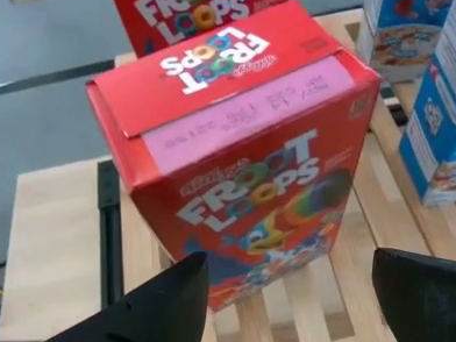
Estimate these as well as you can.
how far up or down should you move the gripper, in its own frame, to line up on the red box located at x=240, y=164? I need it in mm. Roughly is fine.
31 up

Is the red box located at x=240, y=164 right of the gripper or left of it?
left

